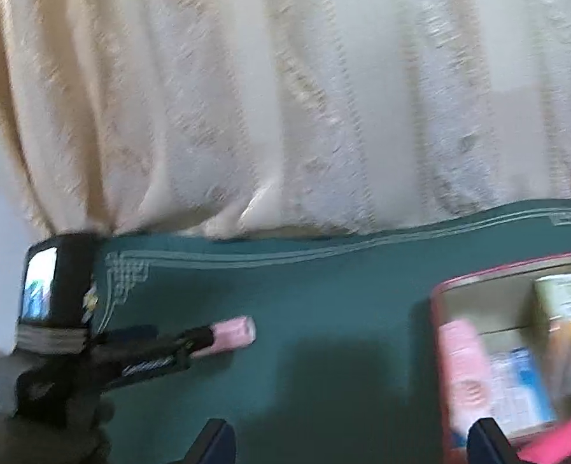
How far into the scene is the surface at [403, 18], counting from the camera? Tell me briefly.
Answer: The surface at [403, 18] sits 32.8 centimeters from the camera.
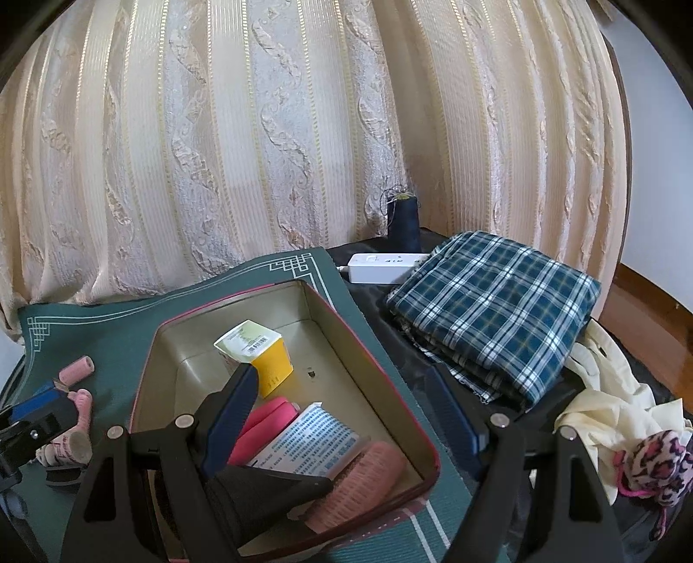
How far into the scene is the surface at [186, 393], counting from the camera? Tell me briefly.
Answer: The surface at [186, 393] sits 23.0 centimeters from the camera.
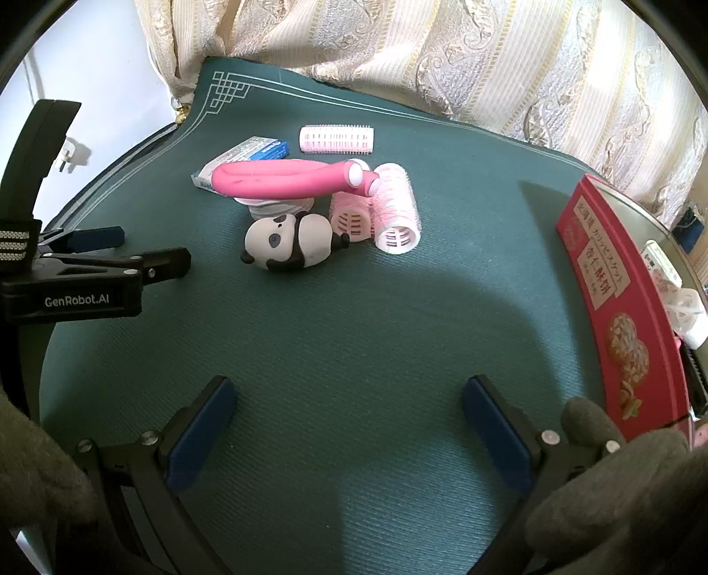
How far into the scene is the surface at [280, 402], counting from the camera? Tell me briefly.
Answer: The surface at [280, 402] sits 10.9 centimeters from the camera.
